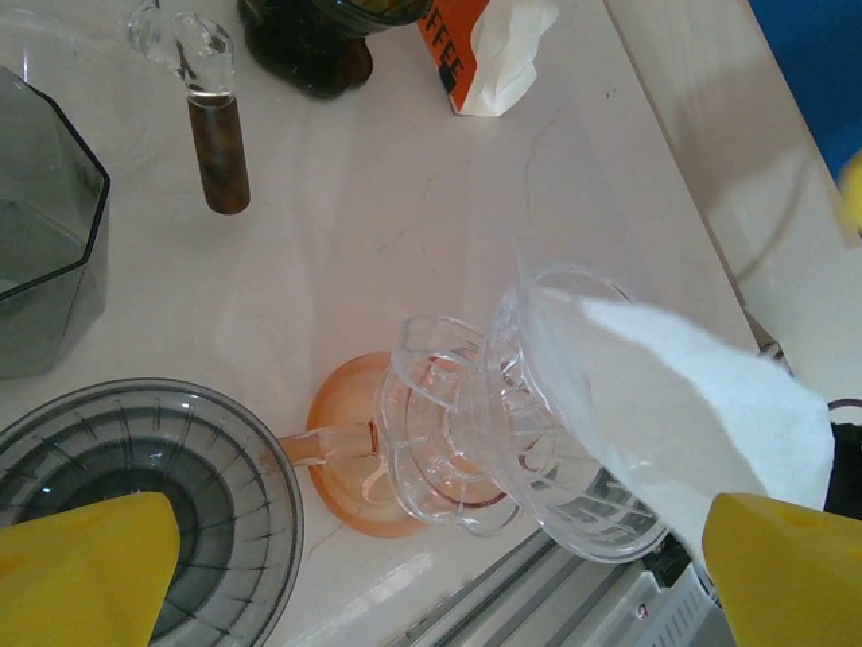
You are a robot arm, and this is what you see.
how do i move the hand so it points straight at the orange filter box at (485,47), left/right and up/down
right 3.6 centimeters, up 8.7 centimeters

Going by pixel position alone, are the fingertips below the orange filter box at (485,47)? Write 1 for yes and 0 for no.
1

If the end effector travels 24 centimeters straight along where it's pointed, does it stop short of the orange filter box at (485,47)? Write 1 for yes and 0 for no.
1

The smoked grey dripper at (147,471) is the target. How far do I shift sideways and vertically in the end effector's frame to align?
left 11.6 centimeters, down 7.3 centimeters

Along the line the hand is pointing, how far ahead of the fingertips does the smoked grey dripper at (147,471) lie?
9.5 centimeters

